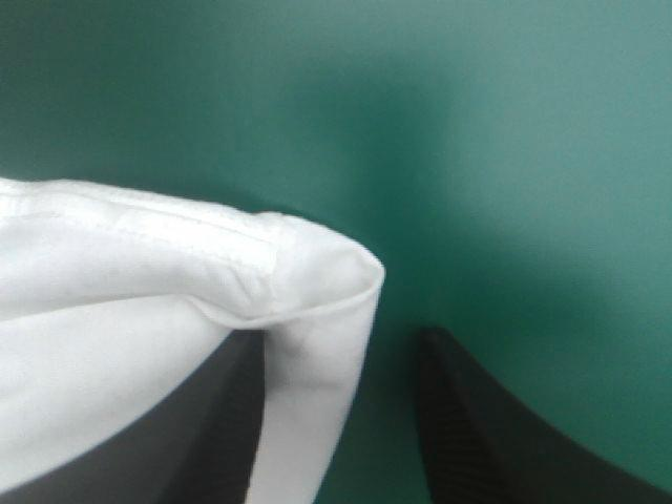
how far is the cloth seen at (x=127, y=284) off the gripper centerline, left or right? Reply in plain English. Around 4.7 cm left.
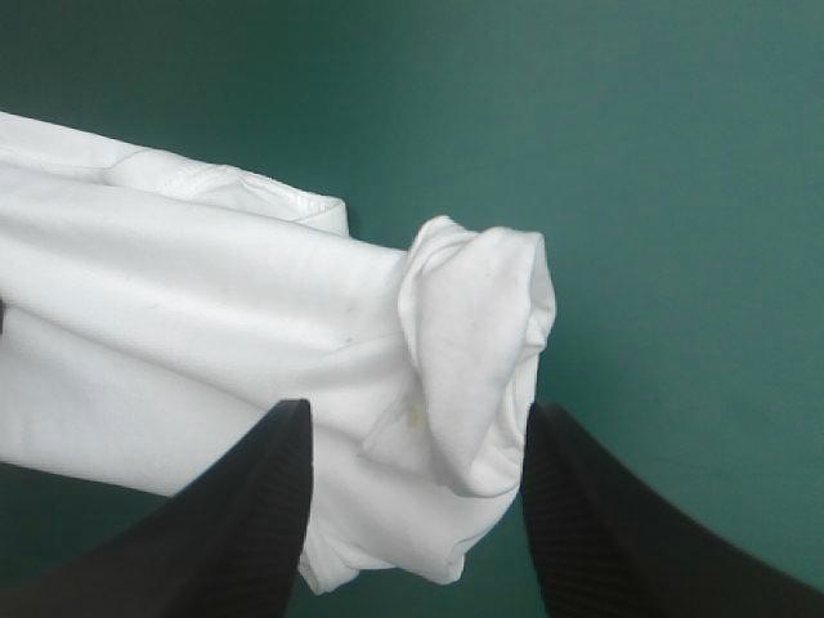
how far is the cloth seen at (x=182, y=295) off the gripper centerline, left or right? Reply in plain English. Around 8.3 cm left.
